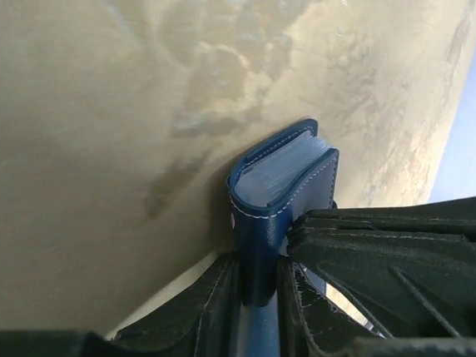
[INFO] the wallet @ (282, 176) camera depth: 14.0 cm
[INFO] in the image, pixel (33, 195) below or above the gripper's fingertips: above
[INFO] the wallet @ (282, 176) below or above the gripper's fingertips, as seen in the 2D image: above
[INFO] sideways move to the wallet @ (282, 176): 0.9 cm to the right
